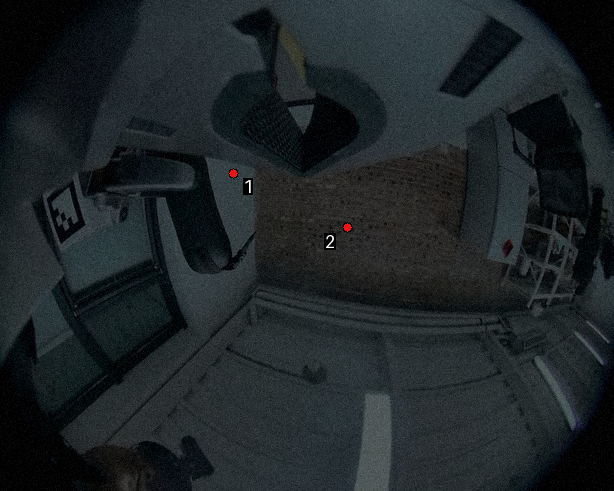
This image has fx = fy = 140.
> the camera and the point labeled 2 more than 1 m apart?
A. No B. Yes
B
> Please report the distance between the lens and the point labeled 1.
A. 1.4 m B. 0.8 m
A
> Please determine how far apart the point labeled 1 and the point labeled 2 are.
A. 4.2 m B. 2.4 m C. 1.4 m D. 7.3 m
C
